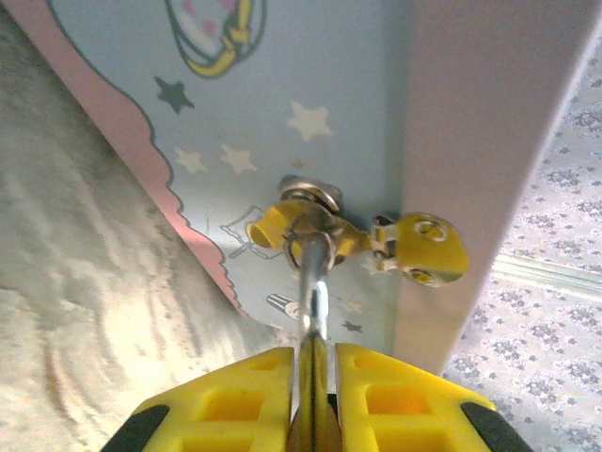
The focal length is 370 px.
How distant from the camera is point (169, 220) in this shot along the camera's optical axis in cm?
10.0

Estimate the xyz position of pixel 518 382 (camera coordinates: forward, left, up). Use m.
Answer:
(0.689, -0.402, -0.294)

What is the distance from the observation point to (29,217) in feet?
0.22

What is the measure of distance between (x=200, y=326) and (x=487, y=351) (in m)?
0.75

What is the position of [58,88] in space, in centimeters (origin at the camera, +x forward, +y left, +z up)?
(6.8, 4.6, 2.6)

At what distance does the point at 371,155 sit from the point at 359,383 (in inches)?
1.67

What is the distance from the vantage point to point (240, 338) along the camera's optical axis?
157 mm

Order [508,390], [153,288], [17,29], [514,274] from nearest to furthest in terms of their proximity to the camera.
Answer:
1. [17,29]
2. [153,288]
3. [508,390]
4. [514,274]

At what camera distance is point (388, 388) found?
0.229 ft

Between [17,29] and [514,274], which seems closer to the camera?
[17,29]

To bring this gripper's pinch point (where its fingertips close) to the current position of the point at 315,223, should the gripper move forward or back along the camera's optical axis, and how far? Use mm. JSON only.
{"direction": "back", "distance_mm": 17}

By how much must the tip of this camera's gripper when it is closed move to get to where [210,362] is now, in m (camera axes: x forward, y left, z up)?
(0.046, 0.037, -0.016)

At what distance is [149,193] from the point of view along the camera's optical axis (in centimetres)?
9.1

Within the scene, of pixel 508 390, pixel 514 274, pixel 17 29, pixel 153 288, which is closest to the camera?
pixel 17 29

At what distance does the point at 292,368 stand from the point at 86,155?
0.06 m

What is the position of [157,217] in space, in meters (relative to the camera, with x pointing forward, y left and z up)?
(0.098, 0.040, 0.002)

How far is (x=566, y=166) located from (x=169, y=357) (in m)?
0.69

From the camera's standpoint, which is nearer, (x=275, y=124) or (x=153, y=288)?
(x=275, y=124)

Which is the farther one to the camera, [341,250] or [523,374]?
[523,374]

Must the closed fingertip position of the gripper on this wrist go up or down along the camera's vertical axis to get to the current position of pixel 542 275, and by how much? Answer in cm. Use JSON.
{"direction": "down", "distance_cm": 7.0}

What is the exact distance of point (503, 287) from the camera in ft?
2.64

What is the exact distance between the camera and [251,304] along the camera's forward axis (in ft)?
0.43

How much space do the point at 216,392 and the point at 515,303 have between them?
858 mm

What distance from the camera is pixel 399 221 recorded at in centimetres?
7.0

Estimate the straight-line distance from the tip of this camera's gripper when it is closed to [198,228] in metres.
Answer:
0.05

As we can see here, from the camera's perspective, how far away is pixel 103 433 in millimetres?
97

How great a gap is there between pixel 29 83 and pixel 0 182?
1.8 centimetres
